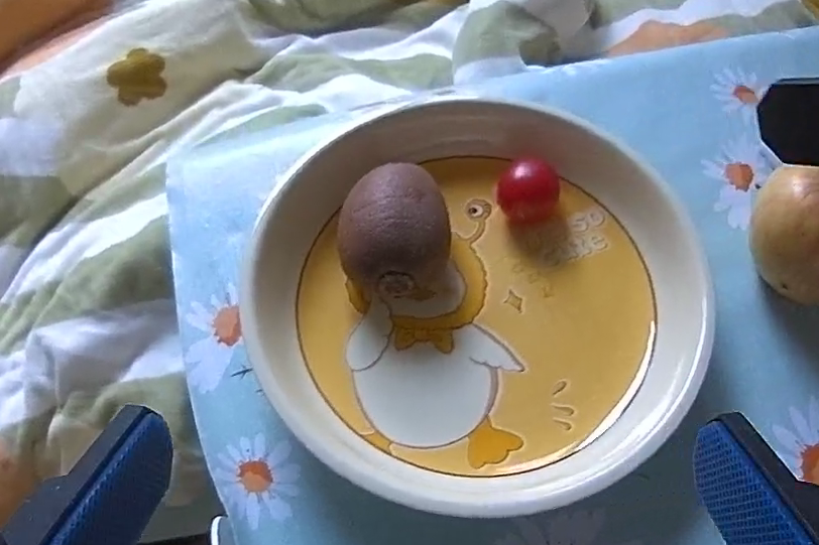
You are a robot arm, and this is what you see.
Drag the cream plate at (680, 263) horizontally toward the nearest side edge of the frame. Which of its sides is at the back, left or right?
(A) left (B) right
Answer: (A)
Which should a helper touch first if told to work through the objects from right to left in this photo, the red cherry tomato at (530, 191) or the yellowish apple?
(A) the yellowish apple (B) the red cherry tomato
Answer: (A)
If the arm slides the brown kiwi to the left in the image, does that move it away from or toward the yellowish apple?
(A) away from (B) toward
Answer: (A)
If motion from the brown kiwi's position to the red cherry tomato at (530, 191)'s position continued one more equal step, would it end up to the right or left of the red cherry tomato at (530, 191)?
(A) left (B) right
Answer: (B)
